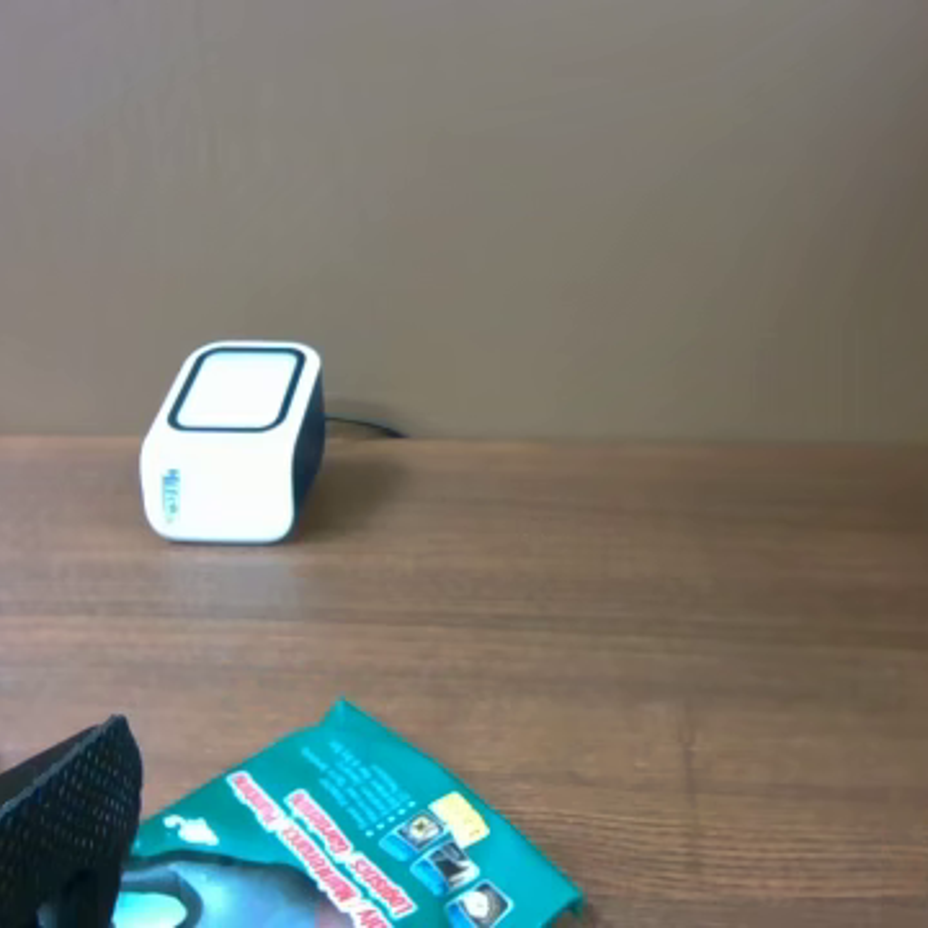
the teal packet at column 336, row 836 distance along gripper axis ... 13.2 cm
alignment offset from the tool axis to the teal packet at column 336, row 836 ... left 7.1 cm, down 16.2 cm
